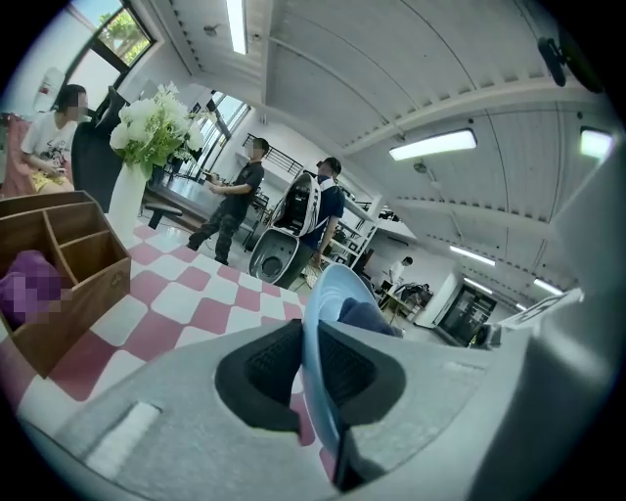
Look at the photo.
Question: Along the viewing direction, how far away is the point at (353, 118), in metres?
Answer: approx. 1.905 metres

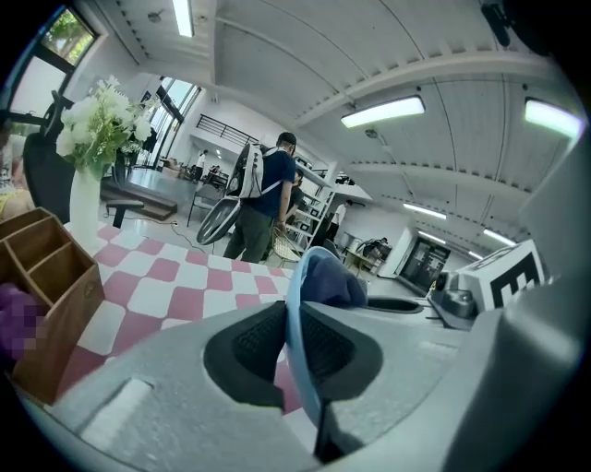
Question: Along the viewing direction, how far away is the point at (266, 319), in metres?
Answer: approx. 0.077 metres

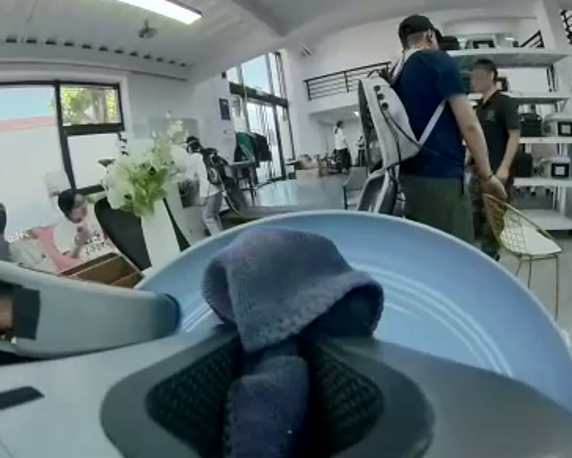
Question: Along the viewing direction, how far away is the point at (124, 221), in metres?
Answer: approx. 0.714 metres

